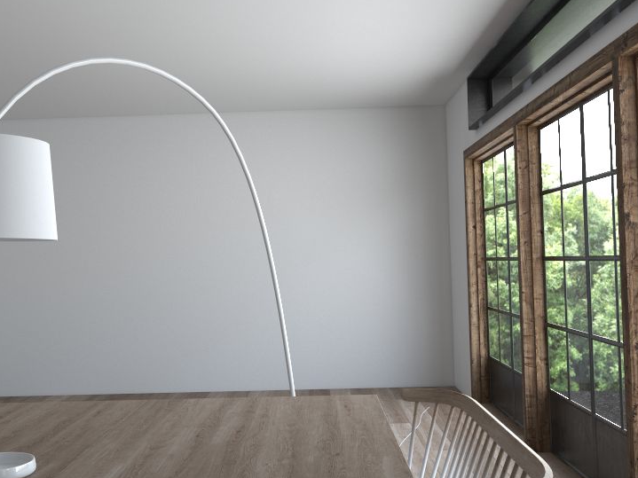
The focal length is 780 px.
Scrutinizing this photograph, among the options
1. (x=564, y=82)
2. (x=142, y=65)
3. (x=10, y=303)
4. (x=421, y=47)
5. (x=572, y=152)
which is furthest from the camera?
(x=10, y=303)

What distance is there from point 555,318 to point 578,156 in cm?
111

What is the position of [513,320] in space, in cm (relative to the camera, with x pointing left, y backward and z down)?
(-150, -610, 63)

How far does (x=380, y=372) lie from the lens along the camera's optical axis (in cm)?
795

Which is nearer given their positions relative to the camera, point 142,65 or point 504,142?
point 142,65

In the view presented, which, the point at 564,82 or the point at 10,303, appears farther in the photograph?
the point at 10,303

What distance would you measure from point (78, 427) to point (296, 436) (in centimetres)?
79

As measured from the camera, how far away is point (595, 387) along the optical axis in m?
4.34

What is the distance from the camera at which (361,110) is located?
8015 millimetres

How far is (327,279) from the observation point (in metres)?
7.97

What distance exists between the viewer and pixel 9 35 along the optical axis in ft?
16.8

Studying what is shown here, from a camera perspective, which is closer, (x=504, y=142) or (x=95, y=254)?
(x=504, y=142)

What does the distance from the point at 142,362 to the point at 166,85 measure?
2.90m

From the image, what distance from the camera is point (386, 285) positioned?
797 centimetres

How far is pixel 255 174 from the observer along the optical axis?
799 centimetres

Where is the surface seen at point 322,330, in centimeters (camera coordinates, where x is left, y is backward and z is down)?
(-4, -795, 92)

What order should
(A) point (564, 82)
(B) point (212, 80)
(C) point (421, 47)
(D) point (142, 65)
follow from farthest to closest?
(B) point (212, 80), (C) point (421, 47), (A) point (564, 82), (D) point (142, 65)

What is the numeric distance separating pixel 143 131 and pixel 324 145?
1867 millimetres

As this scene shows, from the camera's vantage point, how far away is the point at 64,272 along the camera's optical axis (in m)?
7.96

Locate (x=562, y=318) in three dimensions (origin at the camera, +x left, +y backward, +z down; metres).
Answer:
(-1.50, -4.90, 0.49)

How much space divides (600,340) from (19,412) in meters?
2.93

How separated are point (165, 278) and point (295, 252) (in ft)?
4.43

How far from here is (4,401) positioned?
7.64 m
